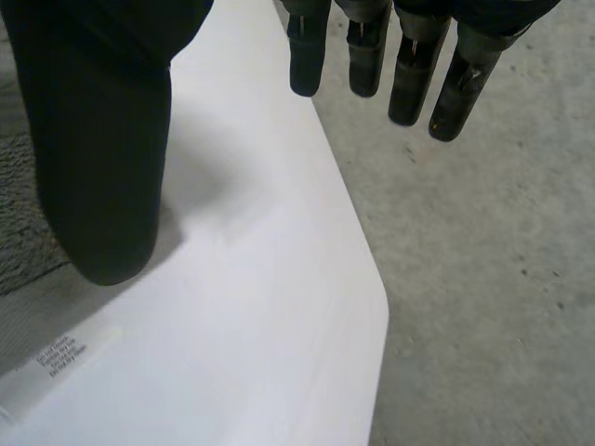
Question: Is the distance from the camera to the point at [466, 245] smaller than the distance from the camera to the white label at [65, 351]?
Answer: No

Question: What is the depth value of the point at [224, 110] in meters? Reply in plain English.
Answer: From the viewpoint of this photo, the point at [224, 110] is 0.31 m away.

Question: Work out which of the point at [344, 215] and the point at [165, 203] is closer to the camera. Reply in plain English.
Answer: In this photo, of the point at [344, 215] and the point at [165, 203], the one closer to the camera is the point at [165, 203].

Question: Give me the depth of the point at [340, 189]. Use meters. Reply in plain English.
Answer: From the lens, the point at [340, 189] is about 0.55 m away.

Question: dist the point at [299, 140] to the white label at [65, 351] in meters? Reply in plain English.
Answer: From the point at [299, 140] to the white label at [65, 351] it is 0.36 m.

Question: Guess how far the point at [486, 86] is from the lens. Use meters. Reply in plain English.
Answer: The point at [486, 86] appears at a camera distance of 0.48 m.

